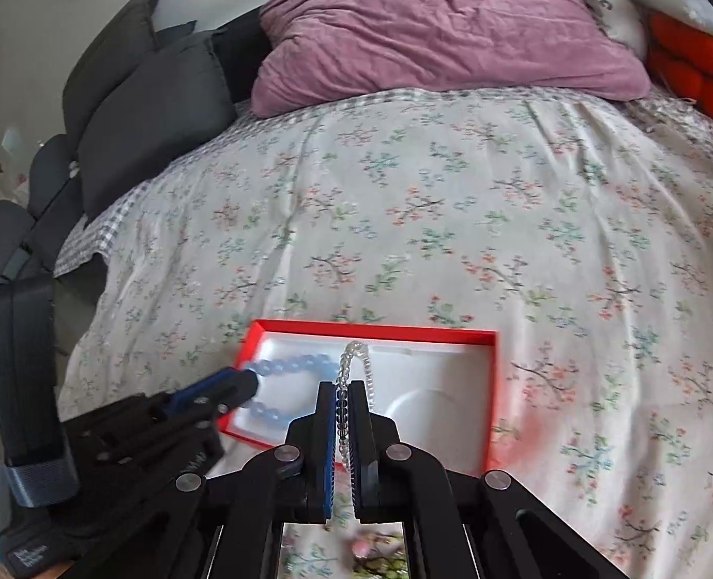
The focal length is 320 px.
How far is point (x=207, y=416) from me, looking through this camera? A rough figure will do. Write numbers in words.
Thirteen centimetres
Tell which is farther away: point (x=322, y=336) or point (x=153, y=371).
Point (x=153, y=371)
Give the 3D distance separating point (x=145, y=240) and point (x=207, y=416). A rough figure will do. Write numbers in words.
Fifty-four centimetres
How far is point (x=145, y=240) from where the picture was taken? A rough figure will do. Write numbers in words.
Fifty-two centimetres
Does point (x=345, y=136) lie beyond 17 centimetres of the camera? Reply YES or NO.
YES
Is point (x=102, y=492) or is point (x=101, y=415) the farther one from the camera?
Point (x=101, y=415)
